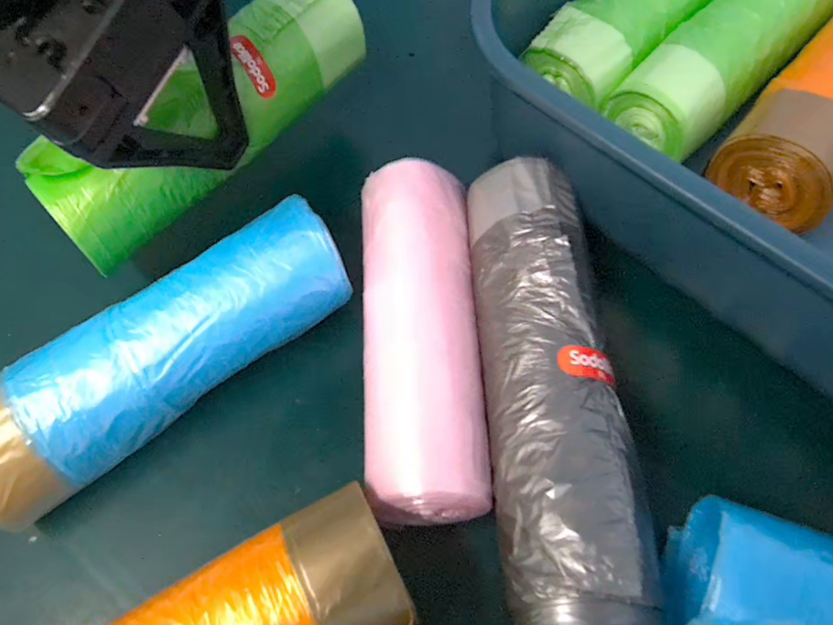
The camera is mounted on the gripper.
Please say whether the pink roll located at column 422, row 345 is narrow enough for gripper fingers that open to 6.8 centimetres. yes
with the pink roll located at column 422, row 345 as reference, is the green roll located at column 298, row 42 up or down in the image up
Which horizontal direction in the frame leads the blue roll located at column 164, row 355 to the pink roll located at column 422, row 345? right
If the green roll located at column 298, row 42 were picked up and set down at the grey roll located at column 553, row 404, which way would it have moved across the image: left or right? right
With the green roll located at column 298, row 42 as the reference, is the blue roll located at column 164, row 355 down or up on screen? down
